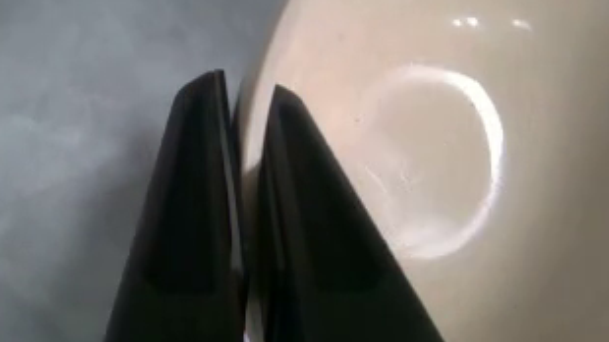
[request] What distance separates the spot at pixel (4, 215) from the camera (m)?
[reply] 0.660 m
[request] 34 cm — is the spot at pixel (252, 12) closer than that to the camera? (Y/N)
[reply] N
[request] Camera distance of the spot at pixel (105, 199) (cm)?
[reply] 68.9 cm
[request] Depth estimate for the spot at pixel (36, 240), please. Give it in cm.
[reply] 67.1 cm
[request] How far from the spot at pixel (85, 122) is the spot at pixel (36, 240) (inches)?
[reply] 5.5 in
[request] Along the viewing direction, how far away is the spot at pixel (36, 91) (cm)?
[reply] 66.6 cm
